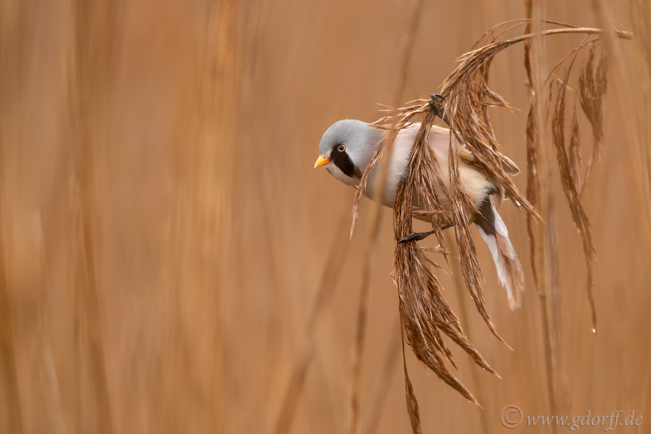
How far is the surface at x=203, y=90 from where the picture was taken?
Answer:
0.384 m
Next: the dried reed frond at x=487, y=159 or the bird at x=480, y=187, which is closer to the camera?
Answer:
The dried reed frond
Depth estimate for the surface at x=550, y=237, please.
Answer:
0.368 m
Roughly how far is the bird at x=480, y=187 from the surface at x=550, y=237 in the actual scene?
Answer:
0.051 m
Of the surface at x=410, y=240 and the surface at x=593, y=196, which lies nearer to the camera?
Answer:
The surface at x=410, y=240
